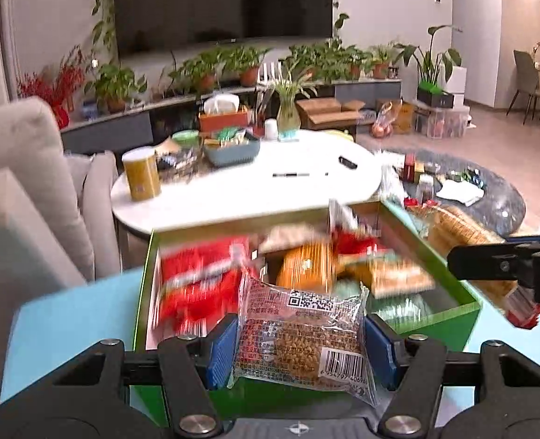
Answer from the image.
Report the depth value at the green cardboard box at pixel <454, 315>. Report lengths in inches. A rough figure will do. 9
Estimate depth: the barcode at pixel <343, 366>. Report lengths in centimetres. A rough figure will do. 13
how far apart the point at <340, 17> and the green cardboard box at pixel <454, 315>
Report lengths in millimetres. 2790
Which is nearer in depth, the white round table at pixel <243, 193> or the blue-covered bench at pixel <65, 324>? blue-covered bench
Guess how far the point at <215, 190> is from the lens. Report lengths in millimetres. 860
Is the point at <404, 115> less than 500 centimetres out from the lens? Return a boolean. True
